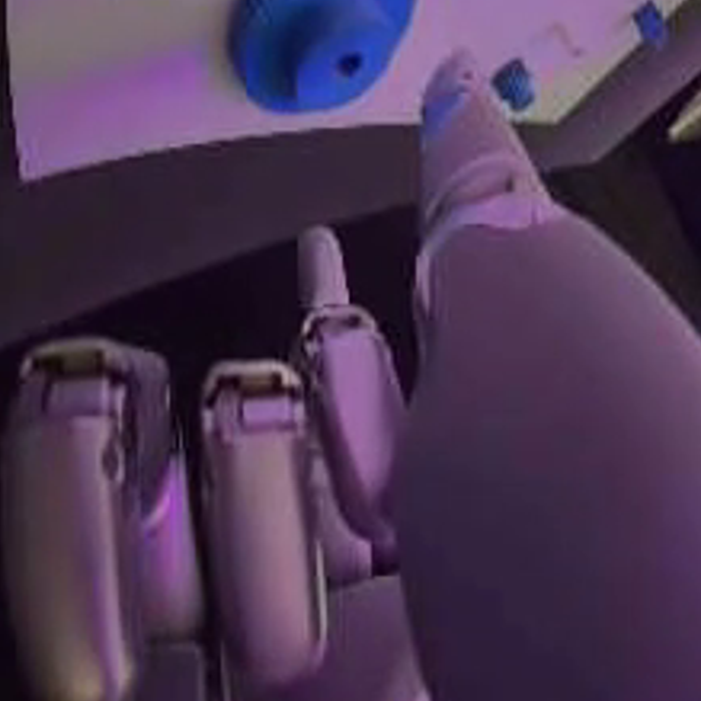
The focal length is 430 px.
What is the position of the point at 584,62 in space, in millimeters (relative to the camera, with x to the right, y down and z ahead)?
(164, -169, 253)

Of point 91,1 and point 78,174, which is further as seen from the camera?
point 78,174

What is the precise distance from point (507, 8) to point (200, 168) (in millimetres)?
148

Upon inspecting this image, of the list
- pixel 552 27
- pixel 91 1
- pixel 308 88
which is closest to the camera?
pixel 91 1

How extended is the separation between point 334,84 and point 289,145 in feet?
0.22

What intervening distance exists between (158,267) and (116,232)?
0.147ft

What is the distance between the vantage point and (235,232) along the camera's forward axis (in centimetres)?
23.3

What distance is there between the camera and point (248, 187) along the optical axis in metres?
0.20

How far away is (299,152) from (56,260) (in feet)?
0.38

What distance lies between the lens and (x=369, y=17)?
0.358 feet

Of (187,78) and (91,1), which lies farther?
(187,78)

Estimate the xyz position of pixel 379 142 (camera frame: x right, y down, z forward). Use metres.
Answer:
(0.014, -0.092, 0.228)

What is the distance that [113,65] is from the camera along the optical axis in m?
0.10

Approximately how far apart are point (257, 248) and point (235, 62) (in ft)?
0.50

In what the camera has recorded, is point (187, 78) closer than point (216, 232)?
Yes

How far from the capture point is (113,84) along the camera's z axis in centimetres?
10.8

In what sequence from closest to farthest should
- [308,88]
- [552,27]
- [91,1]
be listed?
[91,1]
[308,88]
[552,27]

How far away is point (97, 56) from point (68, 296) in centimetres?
11.7

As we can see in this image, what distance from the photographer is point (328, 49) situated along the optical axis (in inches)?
4.34

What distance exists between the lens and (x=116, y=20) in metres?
0.09

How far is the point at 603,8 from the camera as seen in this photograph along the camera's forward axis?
19.4 cm

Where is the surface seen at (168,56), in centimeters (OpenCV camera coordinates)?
(-5.6, -6.6, 11.0)

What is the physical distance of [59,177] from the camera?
0.423ft
